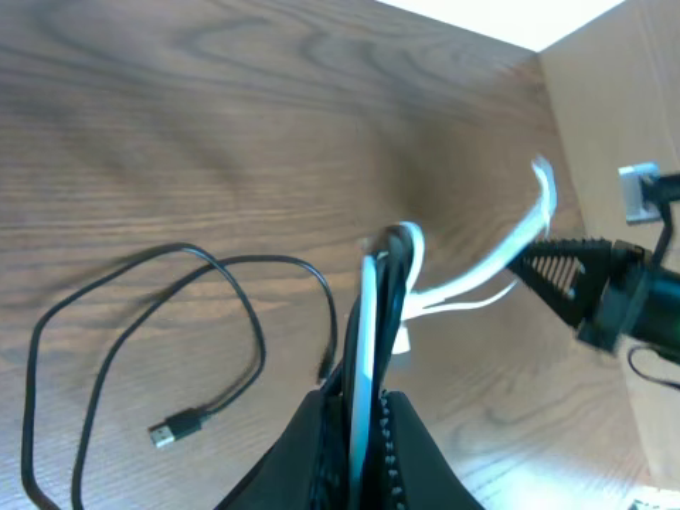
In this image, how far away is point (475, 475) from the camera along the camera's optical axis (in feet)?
1.712

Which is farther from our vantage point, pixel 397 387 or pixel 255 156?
pixel 397 387

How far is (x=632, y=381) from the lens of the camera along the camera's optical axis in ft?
2.606

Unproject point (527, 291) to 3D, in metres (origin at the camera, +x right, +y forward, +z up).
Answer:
(0.274, 0.661, -0.053)

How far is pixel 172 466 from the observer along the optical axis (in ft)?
1.100

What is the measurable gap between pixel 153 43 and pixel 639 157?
738mm

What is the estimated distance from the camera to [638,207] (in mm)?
300

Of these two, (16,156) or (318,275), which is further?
(318,275)

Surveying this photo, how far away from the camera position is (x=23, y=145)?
1.050 feet

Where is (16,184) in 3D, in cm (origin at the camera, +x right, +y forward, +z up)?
(-21.6, 31.3, 4.7)

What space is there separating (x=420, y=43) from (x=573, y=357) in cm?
52.4

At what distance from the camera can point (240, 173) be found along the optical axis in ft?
1.366

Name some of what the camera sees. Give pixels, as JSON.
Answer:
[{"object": "black cable", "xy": [388, 284]}, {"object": "white cable", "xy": [361, 353]}]

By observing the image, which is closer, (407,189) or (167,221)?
(167,221)

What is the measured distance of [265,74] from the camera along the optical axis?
45.5cm

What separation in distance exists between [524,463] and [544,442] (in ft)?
0.183

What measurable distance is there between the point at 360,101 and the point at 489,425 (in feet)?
1.368

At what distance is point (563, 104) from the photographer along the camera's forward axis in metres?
0.828
